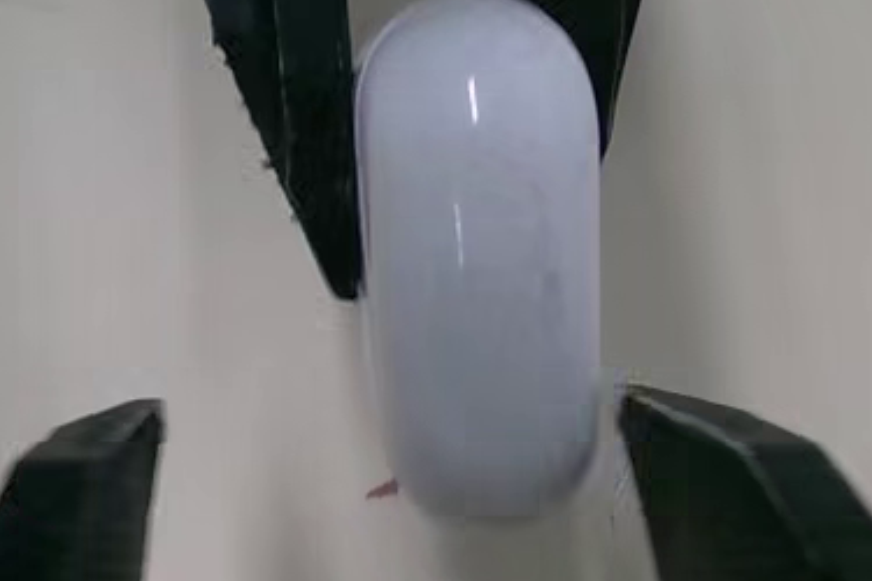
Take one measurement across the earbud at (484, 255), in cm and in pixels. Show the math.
Actual span ≈ 2.2 cm
Endpoints: (367, 257), (599, 255)
Span in pixels = sqrt((599 - 367)^2 + (257 - 255)^2) = 232 px
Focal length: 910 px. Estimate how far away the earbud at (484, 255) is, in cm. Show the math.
Distance = focal length * actual span / span in pixels = 910 * 2.2 / 232 = 8.6 cm
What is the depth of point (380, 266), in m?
0.087
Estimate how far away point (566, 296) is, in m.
0.082
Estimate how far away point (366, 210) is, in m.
0.089
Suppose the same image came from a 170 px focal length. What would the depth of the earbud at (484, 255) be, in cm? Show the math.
Distance = focal length * actual span / span in pixels = 170 * 2.2 / 232 = 1.6 cm
